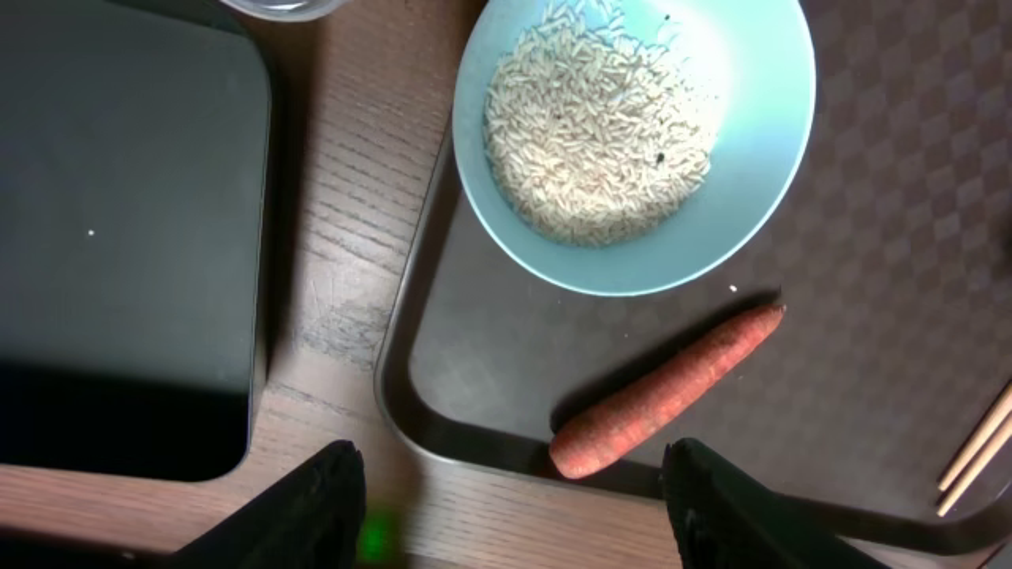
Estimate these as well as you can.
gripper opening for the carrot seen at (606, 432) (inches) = 0.9
